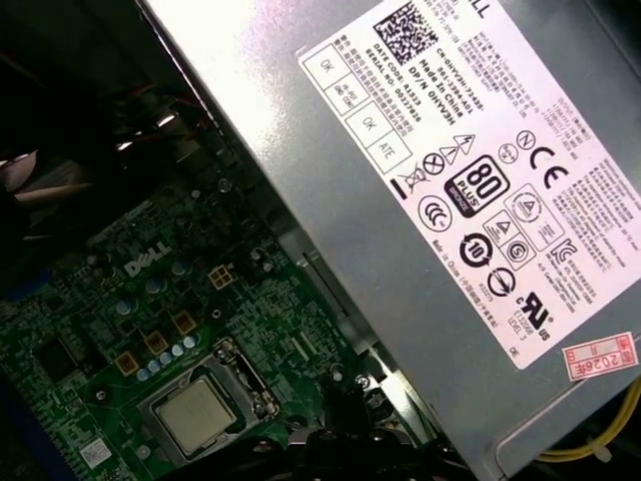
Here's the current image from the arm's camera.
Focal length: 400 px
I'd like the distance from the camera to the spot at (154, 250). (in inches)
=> 8.6 in
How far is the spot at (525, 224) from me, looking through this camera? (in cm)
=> 8.2 cm
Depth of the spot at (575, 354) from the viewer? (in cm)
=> 8.1 cm
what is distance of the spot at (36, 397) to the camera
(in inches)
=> 8.3 in
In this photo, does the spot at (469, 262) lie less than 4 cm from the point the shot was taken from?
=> Nope
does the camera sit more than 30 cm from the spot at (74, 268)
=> Nope
